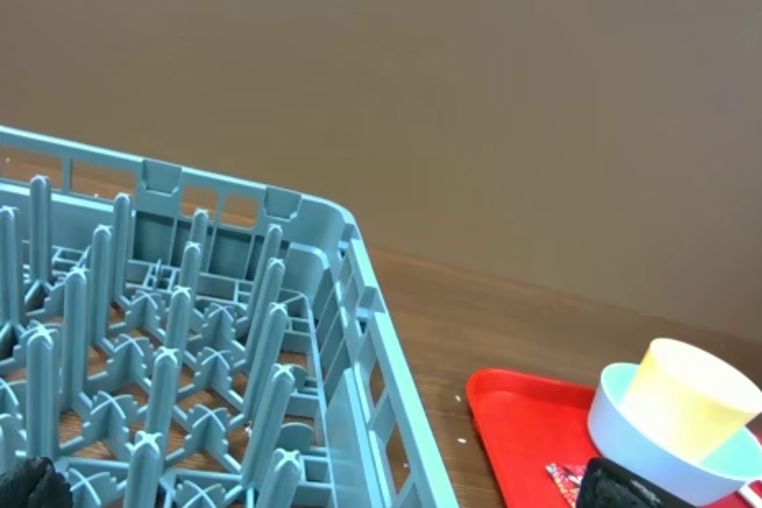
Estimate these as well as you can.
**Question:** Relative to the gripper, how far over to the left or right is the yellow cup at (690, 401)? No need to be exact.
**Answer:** Right: 10 inches.

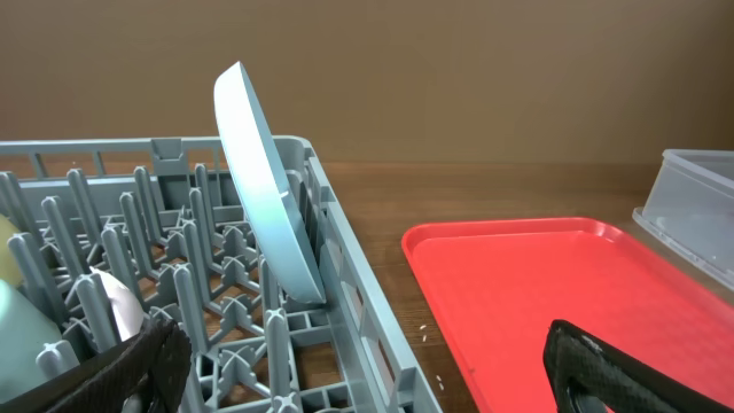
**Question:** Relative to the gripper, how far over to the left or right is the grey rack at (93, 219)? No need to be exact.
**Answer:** Left: 10 inches.

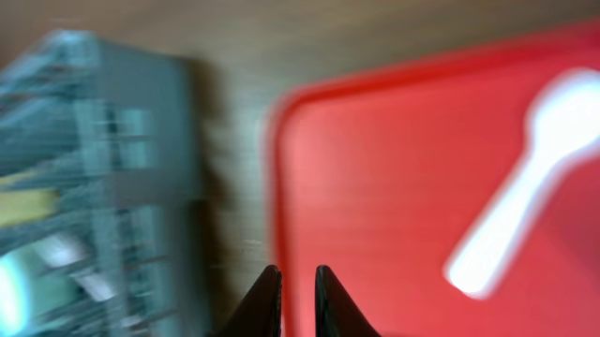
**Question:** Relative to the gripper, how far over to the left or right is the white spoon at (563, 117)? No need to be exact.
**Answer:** Right: 7 inches.

